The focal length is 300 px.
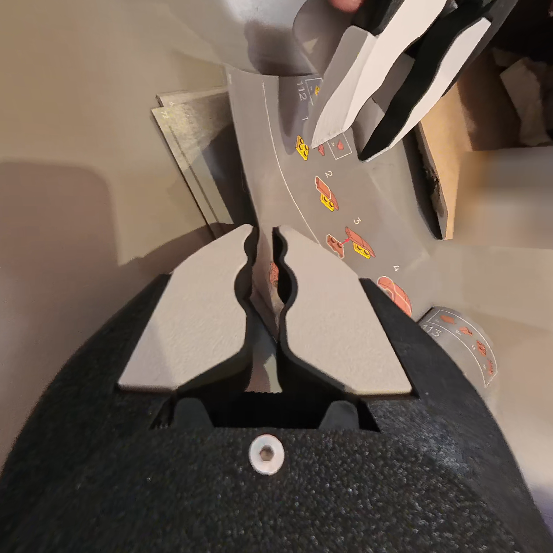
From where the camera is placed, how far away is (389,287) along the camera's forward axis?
7.80 inches

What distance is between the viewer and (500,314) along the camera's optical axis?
278 millimetres

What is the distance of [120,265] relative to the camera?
13.0cm

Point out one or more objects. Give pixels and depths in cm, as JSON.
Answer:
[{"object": "box", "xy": [468, 131], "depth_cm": 28.6}]

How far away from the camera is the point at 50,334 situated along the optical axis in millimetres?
116

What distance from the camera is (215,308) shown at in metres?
0.084

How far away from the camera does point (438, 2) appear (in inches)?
4.64

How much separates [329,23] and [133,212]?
132mm

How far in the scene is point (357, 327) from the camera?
82mm

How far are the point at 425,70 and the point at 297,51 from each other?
0.086m

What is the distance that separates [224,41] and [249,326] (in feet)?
0.587

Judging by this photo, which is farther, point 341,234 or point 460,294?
point 460,294

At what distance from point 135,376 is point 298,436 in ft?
0.122

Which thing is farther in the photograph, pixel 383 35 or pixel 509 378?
pixel 509 378

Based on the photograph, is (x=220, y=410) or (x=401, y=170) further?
(x=401, y=170)

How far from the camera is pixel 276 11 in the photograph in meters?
0.186

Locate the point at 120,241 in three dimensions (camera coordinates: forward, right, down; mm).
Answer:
(130, -71, -16)

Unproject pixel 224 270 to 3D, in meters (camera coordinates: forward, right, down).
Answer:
(0.097, -0.017, -0.002)
